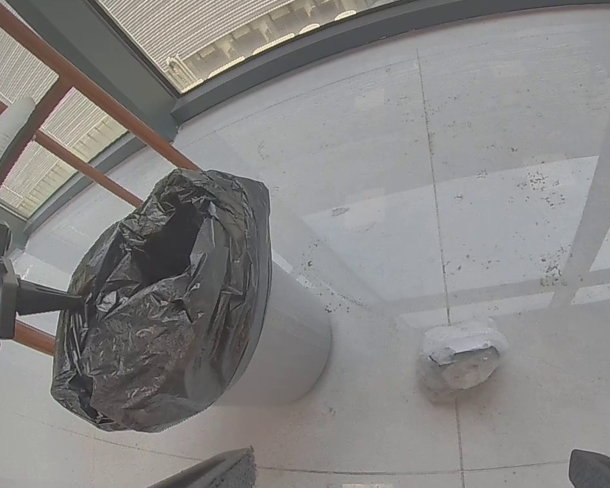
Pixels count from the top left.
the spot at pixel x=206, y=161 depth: 0.887 m.
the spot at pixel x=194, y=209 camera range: 0.312 m.
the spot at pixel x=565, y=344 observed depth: 0.282 m.
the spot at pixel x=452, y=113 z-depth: 0.537 m.
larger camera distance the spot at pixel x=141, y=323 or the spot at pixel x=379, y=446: The spot at pixel x=379, y=446.
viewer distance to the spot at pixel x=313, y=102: 0.765 m.
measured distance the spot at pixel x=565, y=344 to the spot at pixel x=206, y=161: 0.877 m.
